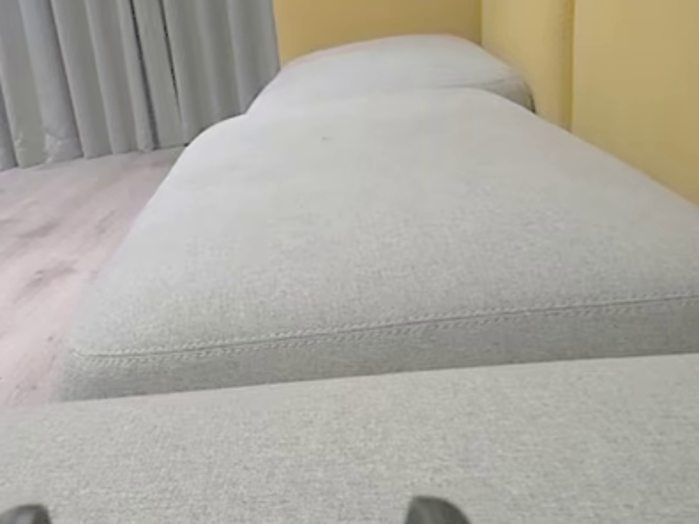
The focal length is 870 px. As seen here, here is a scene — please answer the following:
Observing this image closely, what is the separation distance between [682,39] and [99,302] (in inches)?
27.01

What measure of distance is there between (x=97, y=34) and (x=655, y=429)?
12.066 ft

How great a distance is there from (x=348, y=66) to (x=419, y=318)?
67.33 inches

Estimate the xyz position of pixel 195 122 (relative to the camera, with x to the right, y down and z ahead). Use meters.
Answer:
(-0.650, -0.572, 3.792)

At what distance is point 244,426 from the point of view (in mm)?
397

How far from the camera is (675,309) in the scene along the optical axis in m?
0.660

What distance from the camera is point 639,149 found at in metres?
1.197

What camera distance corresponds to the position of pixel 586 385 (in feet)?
1.391

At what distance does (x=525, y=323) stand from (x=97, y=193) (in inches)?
103.11

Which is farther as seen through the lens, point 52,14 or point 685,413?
point 52,14

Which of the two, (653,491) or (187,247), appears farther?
(187,247)

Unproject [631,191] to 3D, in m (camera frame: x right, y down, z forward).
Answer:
(0.247, -0.057, 0.851)

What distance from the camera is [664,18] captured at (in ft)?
3.639

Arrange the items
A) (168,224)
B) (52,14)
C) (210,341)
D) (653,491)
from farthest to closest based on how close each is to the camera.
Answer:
(52,14), (168,224), (210,341), (653,491)

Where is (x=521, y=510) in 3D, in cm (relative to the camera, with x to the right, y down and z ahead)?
(6.1, 8.8, 31.0)

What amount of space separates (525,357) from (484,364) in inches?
1.12

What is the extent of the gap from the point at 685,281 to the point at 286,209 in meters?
0.356

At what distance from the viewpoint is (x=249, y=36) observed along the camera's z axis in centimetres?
372.0

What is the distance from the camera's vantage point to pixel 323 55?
257.9 centimetres

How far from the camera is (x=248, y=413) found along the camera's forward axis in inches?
16.19

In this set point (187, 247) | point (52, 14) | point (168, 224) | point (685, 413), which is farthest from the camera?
point (52, 14)

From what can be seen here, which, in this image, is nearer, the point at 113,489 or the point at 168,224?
the point at 113,489

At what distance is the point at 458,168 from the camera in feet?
3.131
